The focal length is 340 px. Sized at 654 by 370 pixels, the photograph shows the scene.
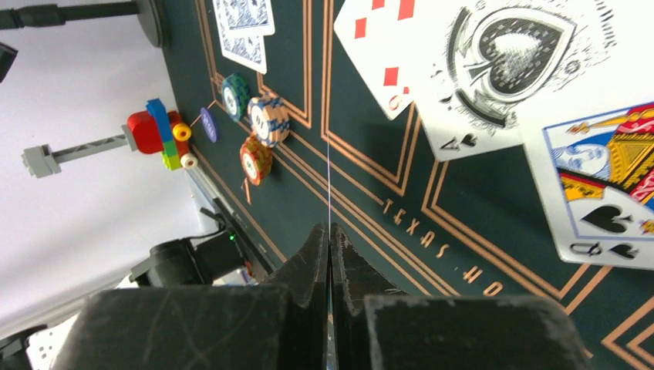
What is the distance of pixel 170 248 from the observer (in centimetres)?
47.1

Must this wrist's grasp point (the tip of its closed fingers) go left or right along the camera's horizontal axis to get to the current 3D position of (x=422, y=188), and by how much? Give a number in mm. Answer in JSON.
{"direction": "right", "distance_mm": 48}

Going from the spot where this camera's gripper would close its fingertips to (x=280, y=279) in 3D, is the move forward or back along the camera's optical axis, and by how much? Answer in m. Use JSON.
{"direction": "back", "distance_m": 0.062}

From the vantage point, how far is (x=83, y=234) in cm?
68.3

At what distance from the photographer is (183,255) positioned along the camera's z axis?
473 mm

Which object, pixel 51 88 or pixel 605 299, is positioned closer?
pixel 605 299

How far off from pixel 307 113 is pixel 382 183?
8.0cm

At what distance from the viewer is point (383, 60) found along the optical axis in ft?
0.536

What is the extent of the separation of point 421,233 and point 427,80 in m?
0.084

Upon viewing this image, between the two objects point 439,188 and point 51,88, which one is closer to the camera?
point 439,188

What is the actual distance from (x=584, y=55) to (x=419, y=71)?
0.063 meters

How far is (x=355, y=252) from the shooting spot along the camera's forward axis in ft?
0.354

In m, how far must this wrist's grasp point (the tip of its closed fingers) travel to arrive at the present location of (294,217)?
0.190

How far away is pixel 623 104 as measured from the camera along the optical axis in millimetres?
96

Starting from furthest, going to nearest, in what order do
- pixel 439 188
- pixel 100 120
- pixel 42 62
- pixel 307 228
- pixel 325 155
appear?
pixel 100 120 → pixel 42 62 → pixel 307 228 → pixel 325 155 → pixel 439 188

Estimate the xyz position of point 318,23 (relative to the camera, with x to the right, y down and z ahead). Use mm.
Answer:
(-8, -96, 193)

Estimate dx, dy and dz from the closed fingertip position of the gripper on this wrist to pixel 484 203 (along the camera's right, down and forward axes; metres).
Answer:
(0.069, -0.020, -0.001)

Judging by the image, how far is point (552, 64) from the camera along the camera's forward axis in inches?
4.20

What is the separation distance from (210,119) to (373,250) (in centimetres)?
30.4

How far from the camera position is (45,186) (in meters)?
0.593

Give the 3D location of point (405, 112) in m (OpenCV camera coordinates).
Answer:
(0.036, -0.038, 0.165)

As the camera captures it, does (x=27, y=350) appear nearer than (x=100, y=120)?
Yes

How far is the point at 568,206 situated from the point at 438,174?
5.6 cm

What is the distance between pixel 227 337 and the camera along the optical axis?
1.24 inches

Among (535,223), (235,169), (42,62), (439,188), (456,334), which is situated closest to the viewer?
(456,334)

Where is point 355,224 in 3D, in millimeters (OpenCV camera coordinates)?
(16, 26, 244)

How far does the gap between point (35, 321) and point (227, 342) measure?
3.177 feet
